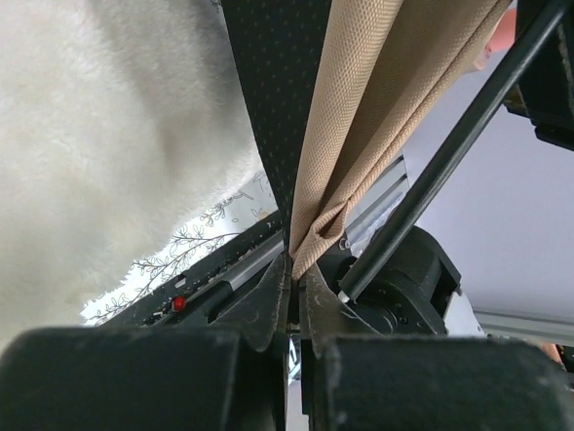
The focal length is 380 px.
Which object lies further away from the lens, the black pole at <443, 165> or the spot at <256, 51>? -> the spot at <256, 51>
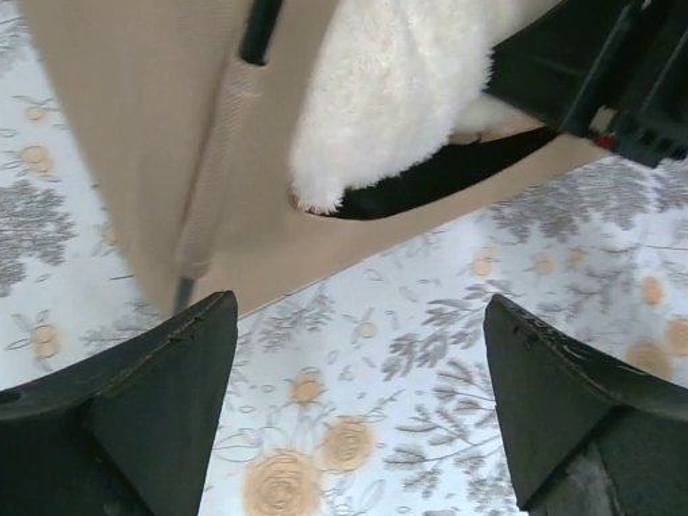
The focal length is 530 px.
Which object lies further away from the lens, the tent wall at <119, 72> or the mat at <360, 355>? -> the mat
